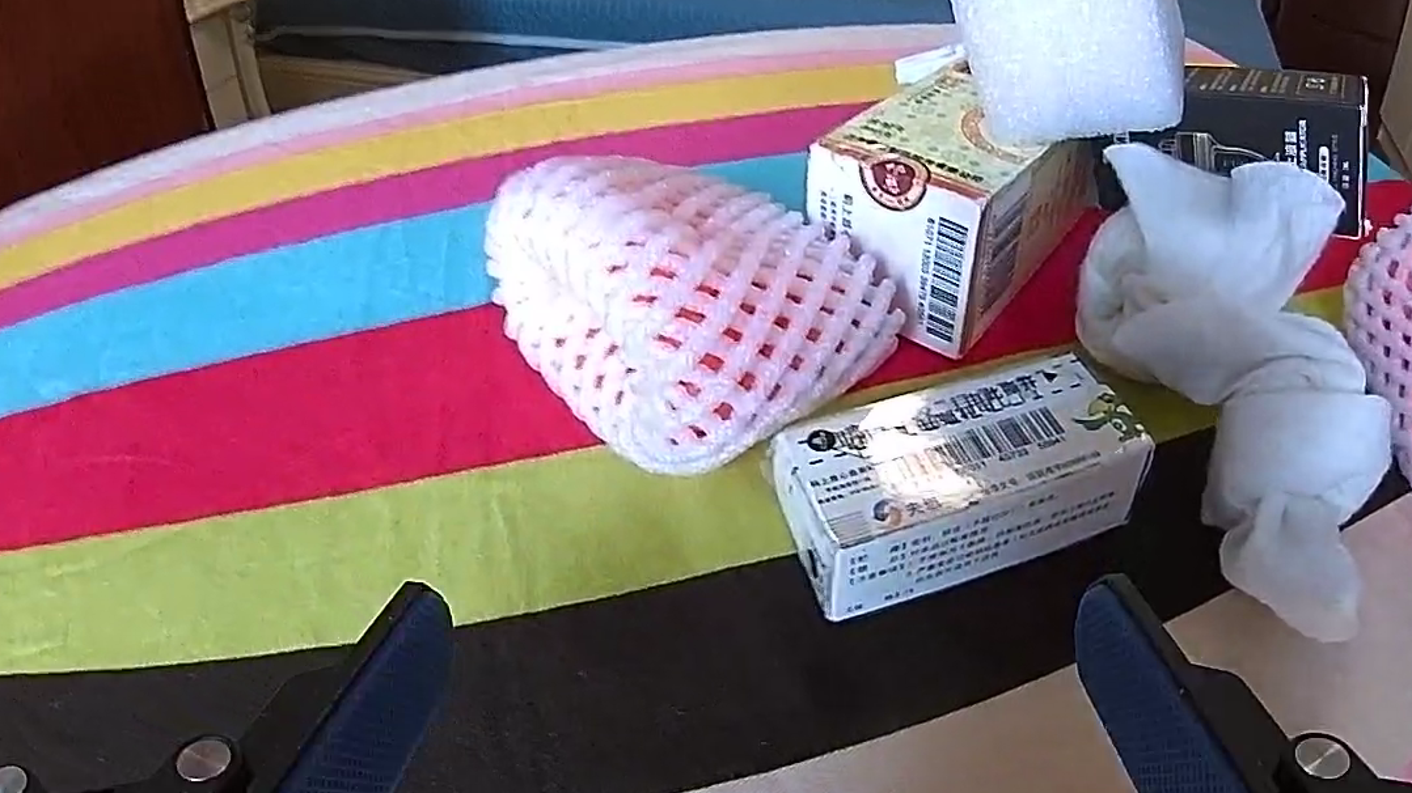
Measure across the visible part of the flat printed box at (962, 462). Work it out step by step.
Real size ≈ 4.1 cm
Edges: (939, 385), (996, 572)
Size in the image = sqrt((996 - 939)^2 + (572 - 385)^2) = 195 px
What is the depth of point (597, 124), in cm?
33.1
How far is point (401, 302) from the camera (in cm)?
23.6
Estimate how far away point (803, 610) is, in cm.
15.9
